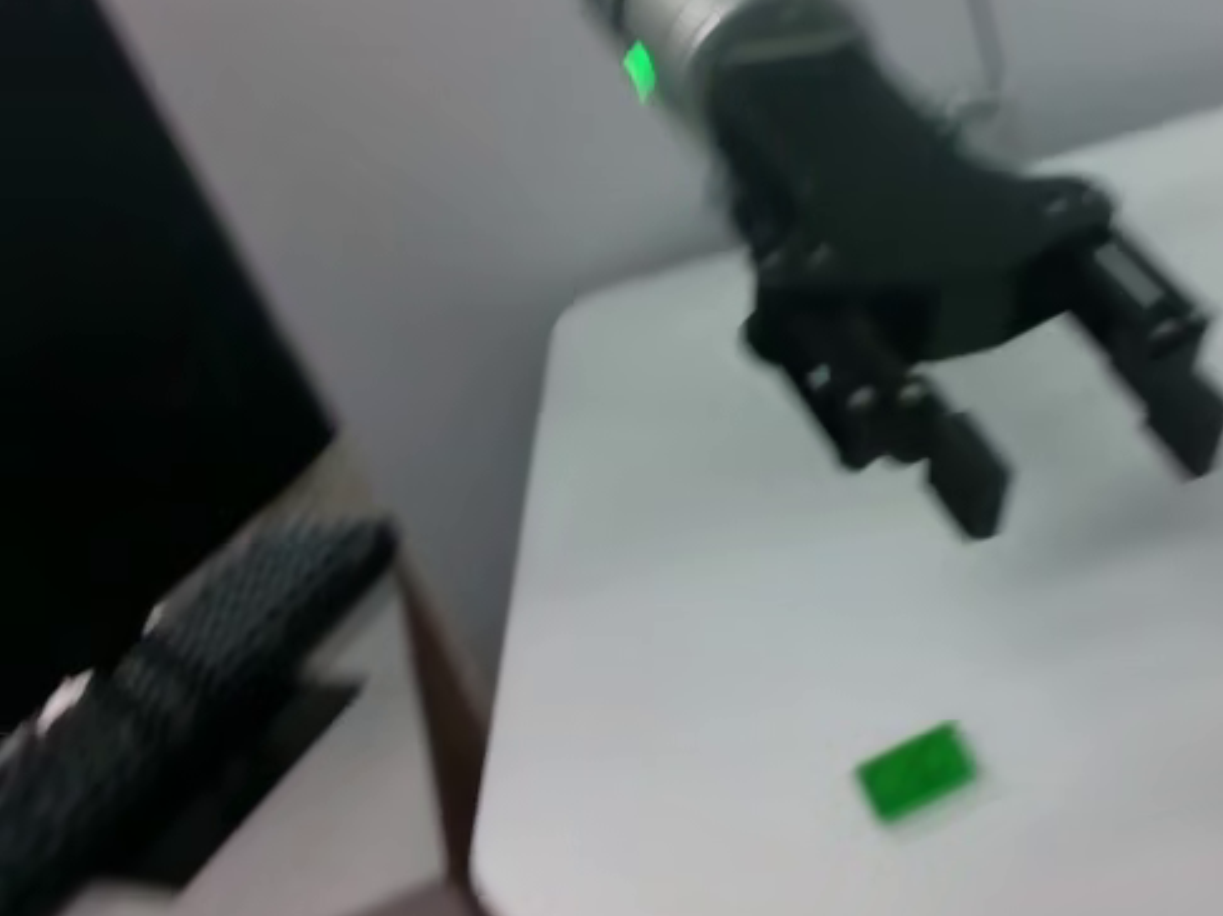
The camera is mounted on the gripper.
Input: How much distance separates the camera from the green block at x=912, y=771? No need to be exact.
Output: 41 centimetres
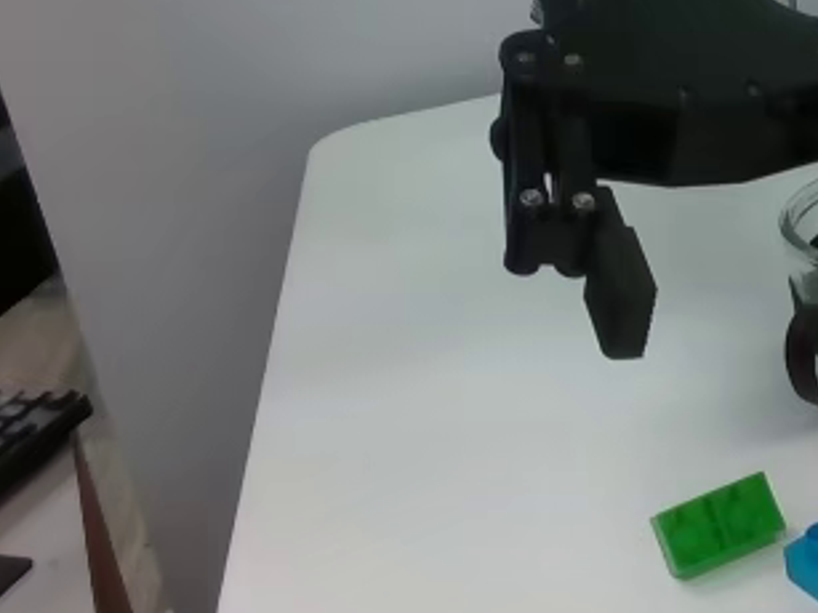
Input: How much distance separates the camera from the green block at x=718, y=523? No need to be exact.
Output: 42 centimetres
